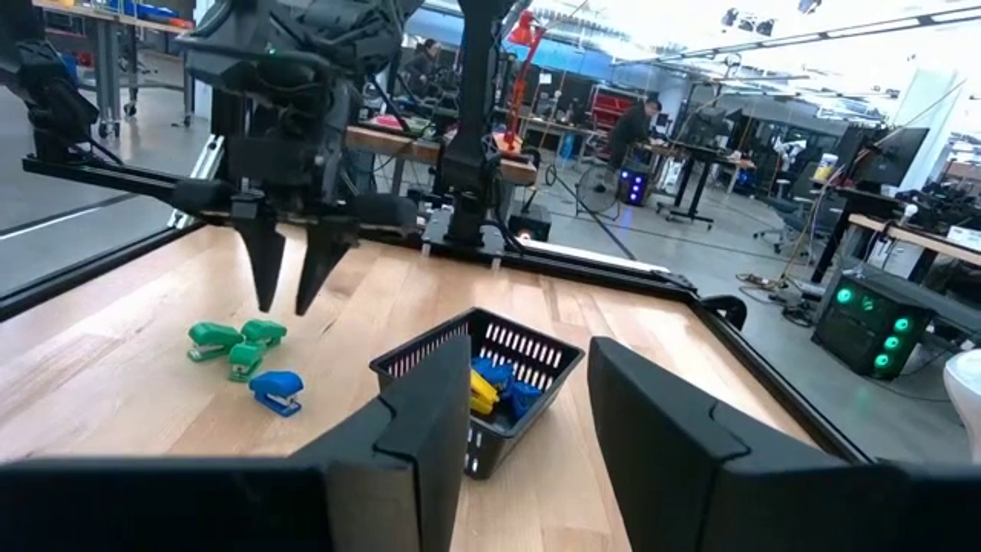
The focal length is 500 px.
What's the approach distance from the fingertips to the black slatted basket at (506, 342)?
a) 31 centimetres
b) 62 centimetres
a
